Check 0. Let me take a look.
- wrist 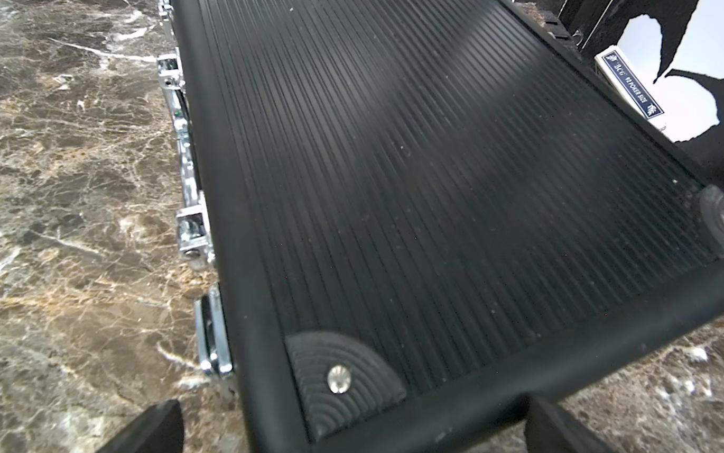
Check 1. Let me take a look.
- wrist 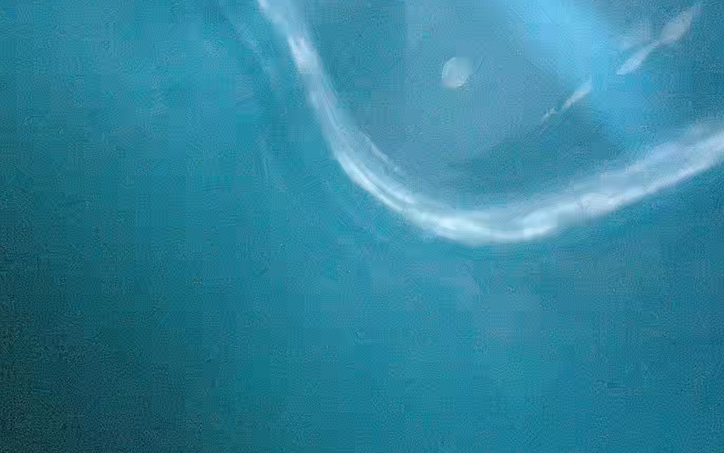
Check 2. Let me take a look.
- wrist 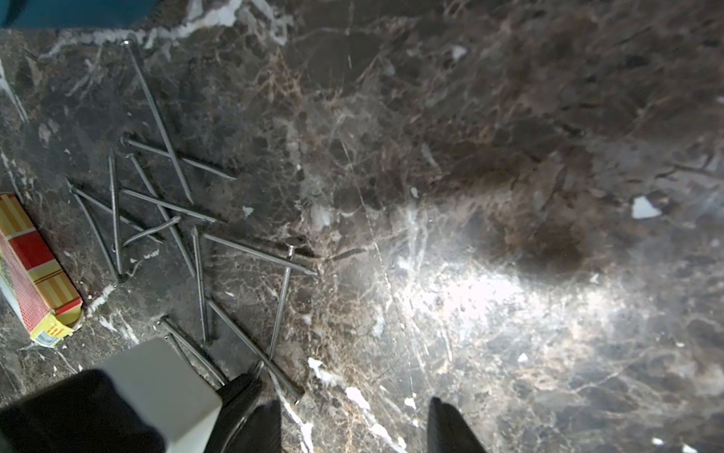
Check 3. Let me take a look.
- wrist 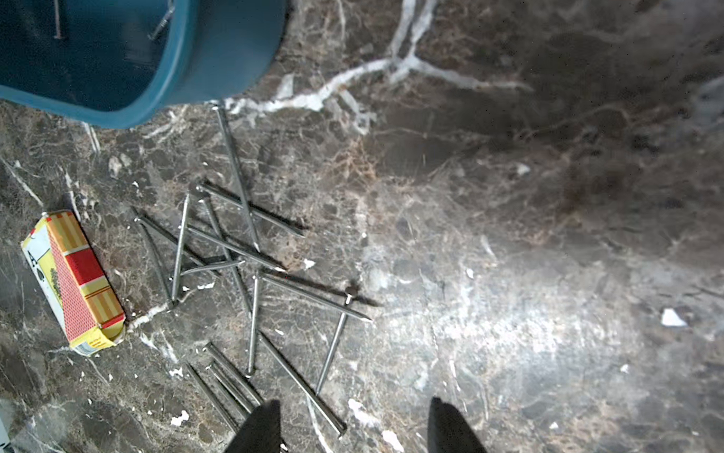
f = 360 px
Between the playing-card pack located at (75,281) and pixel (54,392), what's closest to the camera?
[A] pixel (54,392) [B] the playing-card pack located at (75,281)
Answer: B
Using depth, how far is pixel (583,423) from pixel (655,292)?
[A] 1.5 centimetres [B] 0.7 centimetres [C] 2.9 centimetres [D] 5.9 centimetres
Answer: D
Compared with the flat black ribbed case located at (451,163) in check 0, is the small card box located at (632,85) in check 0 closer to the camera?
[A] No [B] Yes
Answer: A
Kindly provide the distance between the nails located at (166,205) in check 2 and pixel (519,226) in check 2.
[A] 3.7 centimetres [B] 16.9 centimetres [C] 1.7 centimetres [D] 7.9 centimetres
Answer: B
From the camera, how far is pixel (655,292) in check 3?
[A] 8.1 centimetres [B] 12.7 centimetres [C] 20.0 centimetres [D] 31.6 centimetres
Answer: B
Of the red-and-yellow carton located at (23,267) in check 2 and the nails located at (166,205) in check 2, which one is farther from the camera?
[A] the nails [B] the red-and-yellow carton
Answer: B
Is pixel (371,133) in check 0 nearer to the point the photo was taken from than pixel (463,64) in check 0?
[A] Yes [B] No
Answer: A
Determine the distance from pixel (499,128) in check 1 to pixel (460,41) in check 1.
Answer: 1.8 centimetres.
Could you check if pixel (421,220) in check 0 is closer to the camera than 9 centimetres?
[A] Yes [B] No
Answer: B
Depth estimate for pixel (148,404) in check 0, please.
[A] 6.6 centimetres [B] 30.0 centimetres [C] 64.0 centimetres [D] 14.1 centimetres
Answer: D
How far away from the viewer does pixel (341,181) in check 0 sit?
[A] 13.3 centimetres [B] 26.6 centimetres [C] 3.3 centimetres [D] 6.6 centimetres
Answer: A
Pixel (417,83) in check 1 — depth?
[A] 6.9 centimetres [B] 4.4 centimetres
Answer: A
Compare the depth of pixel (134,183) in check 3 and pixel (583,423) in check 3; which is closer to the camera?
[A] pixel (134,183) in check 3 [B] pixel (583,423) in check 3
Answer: B
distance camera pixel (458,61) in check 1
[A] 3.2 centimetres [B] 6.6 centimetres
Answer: B
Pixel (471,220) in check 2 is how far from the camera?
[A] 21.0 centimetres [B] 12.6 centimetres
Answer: B
